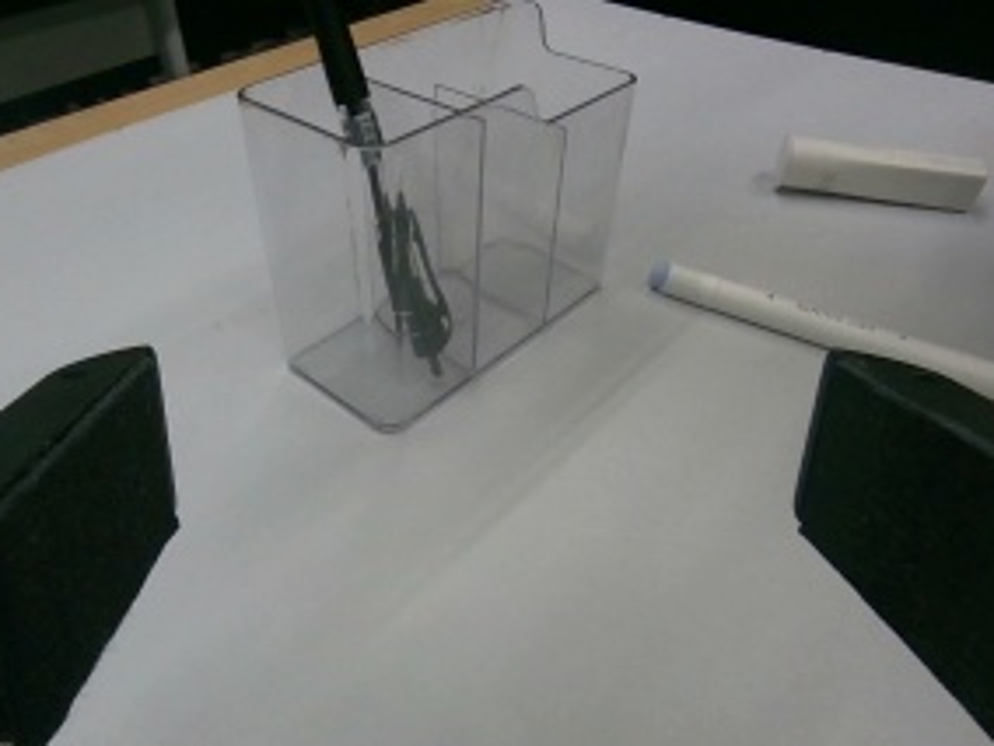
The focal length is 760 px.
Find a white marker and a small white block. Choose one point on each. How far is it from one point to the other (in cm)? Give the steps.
White marker: at (845, 330), depth ~ 28.4 cm
Small white block: at (883, 169), depth ~ 36.3 cm
Offset across the image ~ 10.7 cm
Depth offset = 36.3 - 28.4 = 7.9 cm
Distance = sqrt(offset across the image**2 + depth offset**2) = sqrt(10.7**2 + 7.9**2) = 13.3 cm
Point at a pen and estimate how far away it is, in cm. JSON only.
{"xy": [390, 225], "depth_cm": 21.1}
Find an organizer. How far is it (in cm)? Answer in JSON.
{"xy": [442, 211], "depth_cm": 22.2}
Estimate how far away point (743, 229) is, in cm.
35.9
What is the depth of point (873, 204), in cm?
37.4
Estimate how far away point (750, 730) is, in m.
0.184
